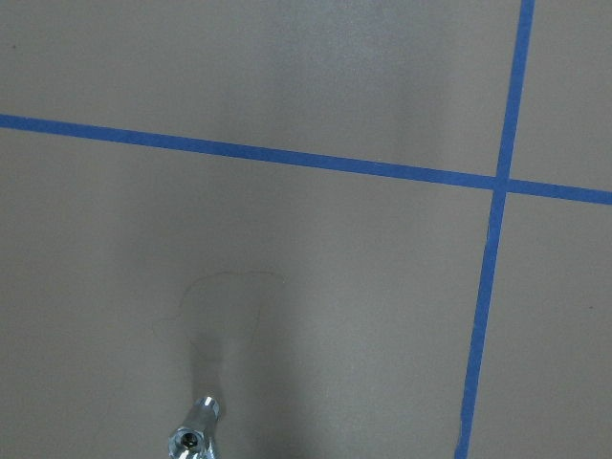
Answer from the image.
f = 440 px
depth from camera for the spot at (x=331, y=155)
Options: 0.156 meters | 0.034 meters | 0.338 meters | 0.072 meters
Answer: 0.338 meters
How far from the camera would you say the spot at (x=329, y=133) is?
Options: 0.337 meters | 0.166 meters | 0.685 meters
Answer: 0.337 meters
Find the distance between the spot at (x=190, y=211) and the camera.
Options: 0.340 meters | 0.075 meters | 0.160 meters | 0.035 meters
Answer: 0.340 meters
How much distance lies between the spot at (x=190, y=211) and the spot at (x=433, y=425), point to point?
Options: 0.252 meters | 0.524 meters
Answer: 0.252 meters
depth of the spot at (x=433, y=425)
Options: 1.476 meters | 0.345 meters | 0.167 meters | 0.714 meters
Answer: 0.345 meters
